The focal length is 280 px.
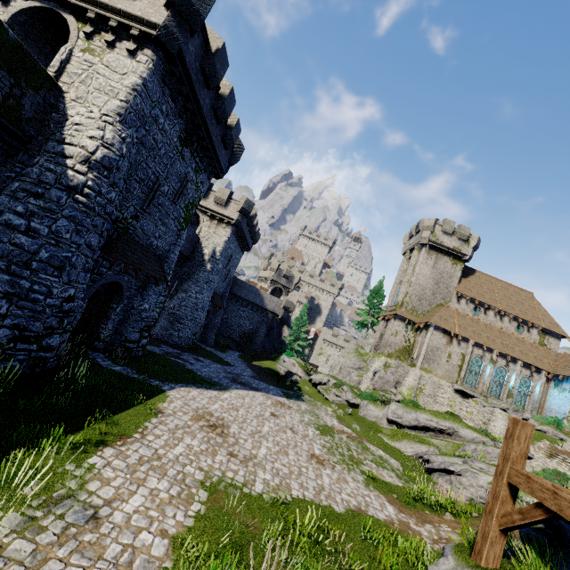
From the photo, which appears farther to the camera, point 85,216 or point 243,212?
point 243,212

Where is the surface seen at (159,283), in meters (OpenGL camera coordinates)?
(-8.37, 0.09, -19.06)

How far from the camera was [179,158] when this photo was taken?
1619cm

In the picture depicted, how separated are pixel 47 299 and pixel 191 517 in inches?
345

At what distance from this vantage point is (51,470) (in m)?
6.20

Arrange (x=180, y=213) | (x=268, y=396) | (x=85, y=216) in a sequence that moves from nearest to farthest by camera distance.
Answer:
1. (x=85, y=216)
2. (x=180, y=213)
3. (x=268, y=396)

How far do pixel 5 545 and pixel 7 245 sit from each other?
29.0ft

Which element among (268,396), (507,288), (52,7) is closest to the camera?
(52,7)

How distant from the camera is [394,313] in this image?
37938 mm

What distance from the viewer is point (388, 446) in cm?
2152

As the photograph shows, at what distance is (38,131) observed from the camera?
1110cm

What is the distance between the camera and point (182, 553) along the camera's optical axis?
219 inches

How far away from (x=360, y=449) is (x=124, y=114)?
70.8 feet

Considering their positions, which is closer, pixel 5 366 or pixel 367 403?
pixel 5 366

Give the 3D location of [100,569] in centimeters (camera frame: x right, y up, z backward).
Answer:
(-304, -468, -468)

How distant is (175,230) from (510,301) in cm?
4365

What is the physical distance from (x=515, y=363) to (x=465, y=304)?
8.61m

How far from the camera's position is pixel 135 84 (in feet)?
38.1

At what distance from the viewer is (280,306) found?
50500 mm

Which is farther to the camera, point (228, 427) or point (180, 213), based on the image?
point (180, 213)

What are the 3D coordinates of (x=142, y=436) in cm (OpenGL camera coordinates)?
(-447, -475, -891)

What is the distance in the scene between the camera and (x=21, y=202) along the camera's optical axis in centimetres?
989

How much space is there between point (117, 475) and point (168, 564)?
2593 millimetres
